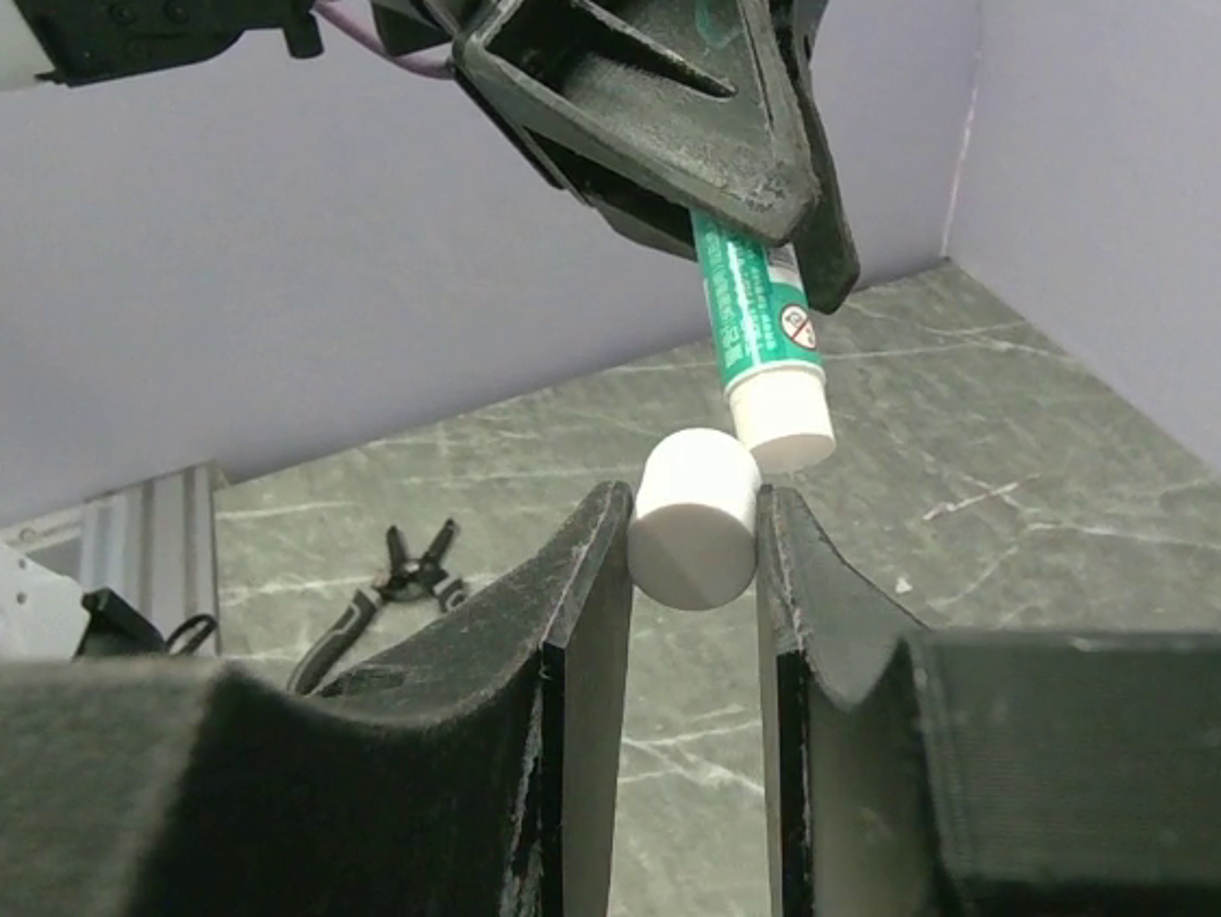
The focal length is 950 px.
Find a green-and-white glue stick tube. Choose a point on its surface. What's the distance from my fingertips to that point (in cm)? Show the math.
Where the fingertips would meet: pixel (701, 510), depth ≈ 14.9 cm
Green-and-white glue stick tube: pixel (750, 333), depth ≈ 17.3 cm
Ahead = object depth - fingertip depth = 17.3 - 14.9 = 2.4 cm
Right of the fingertips ≈ 0.8 cm
Down from the fingertips ≈ -2.9 cm
Straight-line distance = √(ahead² + right² + down²) = √(2.4² + 0.8² + (-2.9)²) = 3.8 cm
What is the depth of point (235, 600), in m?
0.658
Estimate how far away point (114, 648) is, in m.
0.473
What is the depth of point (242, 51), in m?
0.601
